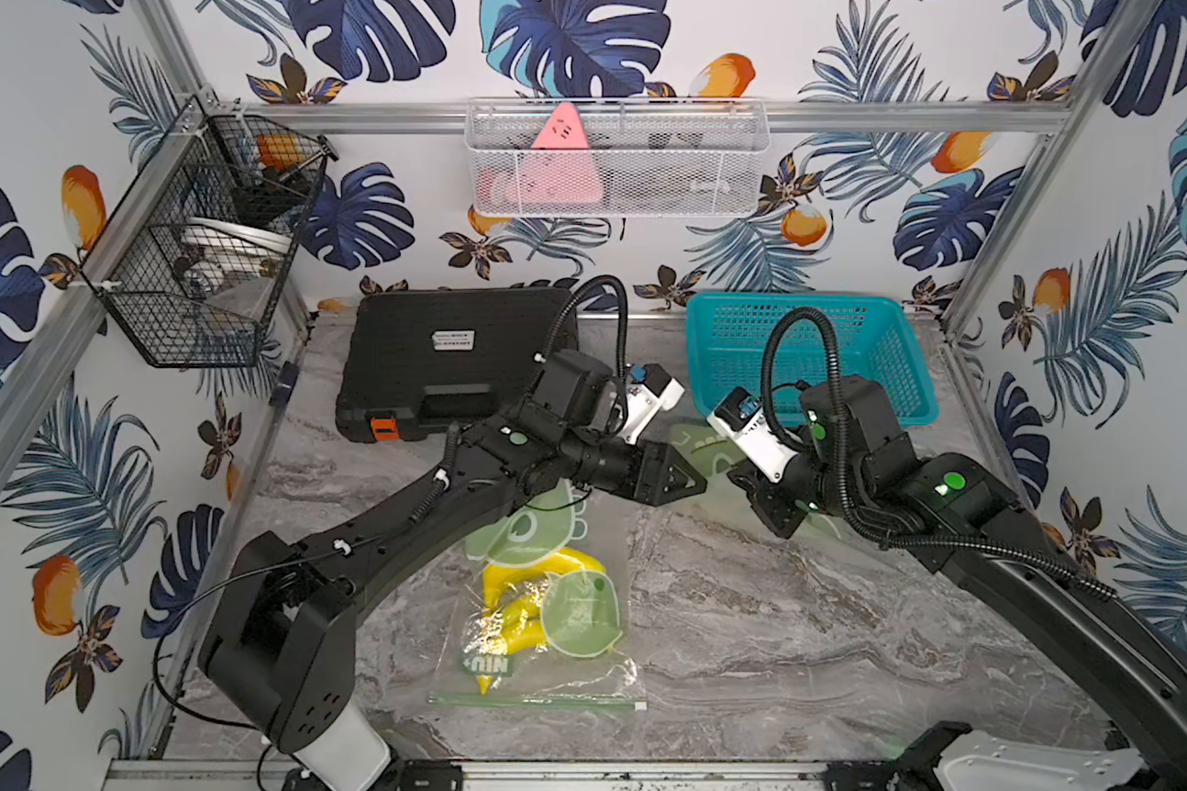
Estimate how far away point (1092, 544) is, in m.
0.930
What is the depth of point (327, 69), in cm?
91.8
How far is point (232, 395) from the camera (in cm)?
106.4
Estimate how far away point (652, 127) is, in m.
0.939
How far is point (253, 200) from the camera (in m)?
0.956
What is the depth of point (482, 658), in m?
0.833
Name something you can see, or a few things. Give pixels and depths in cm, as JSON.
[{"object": "yellow bananas in left bag", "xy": [513, 618], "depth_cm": 87.4}, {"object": "black wire basket", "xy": [194, 266], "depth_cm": 84.9}, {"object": "pink triangle card", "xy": [559, 168], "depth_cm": 92.9}, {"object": "black plastic tool case", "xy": [435, 361], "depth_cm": 112.6}]
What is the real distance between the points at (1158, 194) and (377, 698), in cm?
111.3
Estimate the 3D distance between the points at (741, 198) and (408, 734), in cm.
79.7
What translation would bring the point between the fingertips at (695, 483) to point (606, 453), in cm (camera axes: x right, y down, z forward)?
-10.2, -3.9, -7.3
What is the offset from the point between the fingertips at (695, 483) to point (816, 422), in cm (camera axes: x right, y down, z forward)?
7.2, -7.6, -19.6
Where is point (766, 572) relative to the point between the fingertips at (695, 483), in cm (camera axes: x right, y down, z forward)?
12.2, 14.3, 16.6
